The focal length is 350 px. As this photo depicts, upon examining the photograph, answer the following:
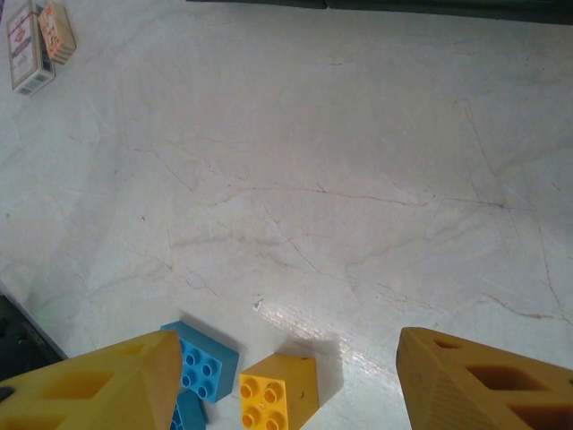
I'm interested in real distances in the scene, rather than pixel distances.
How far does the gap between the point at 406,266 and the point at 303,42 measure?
0.159m

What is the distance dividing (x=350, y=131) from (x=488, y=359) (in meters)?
0.164

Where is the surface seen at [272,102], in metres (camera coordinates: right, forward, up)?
(-0.007, 0.244, 0.079)

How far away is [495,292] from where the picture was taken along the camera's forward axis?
0.173 m

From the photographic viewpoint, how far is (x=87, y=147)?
1.174 feet

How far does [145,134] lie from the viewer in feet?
1.024

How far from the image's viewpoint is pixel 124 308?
32.0 cm

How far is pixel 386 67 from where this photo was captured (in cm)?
20.4

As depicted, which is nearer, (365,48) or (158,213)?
(365,48)

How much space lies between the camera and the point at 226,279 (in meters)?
0.260

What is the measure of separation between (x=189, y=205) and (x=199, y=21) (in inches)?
5.88

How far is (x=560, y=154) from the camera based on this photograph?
162 mm

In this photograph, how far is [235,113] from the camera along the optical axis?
26.0cm

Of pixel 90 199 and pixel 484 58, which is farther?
pixel 90 199

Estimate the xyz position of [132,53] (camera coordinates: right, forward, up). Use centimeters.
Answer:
(-13.9, 32.4, 15.1)

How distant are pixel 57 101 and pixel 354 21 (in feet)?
1.130

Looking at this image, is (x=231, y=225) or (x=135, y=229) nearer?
(x=231, y=225)

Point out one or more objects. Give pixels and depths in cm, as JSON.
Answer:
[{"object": "yellow-orange brick", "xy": [278, 394], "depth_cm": 18.9}]
